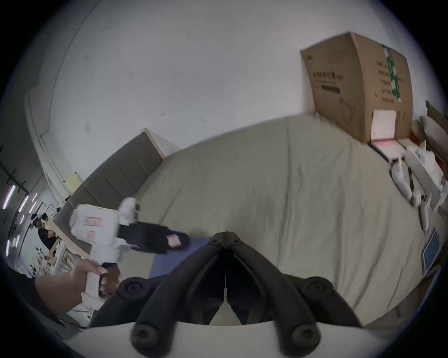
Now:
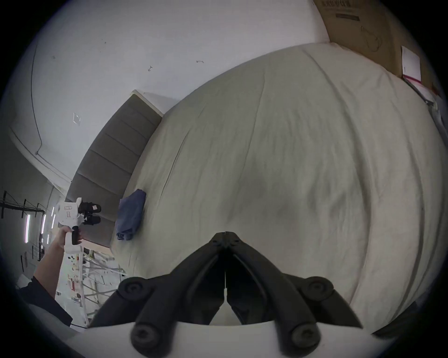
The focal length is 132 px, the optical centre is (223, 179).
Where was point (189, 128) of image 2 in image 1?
[182, 181]
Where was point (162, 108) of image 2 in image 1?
[164, 151]
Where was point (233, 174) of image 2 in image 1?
[202, 226]
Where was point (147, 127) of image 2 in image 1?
[149, 165]
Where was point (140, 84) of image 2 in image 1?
[151, 125]
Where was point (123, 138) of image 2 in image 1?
[127, 169]
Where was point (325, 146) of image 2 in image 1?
[261, 217]
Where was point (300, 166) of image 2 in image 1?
[241, 228]
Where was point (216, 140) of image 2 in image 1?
[197, 199]
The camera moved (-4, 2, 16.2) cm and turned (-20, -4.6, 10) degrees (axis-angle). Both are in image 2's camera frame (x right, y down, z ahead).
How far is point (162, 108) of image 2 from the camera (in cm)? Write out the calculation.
In image 1: (164, 151)
Lens distortion: too large to triangulate
Depth ≈ 101.7 cm
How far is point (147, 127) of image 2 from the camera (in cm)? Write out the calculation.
In image 1: (149, 165)
Lens distortion: too large to triangulate
Depth ≈ 89.2 cm
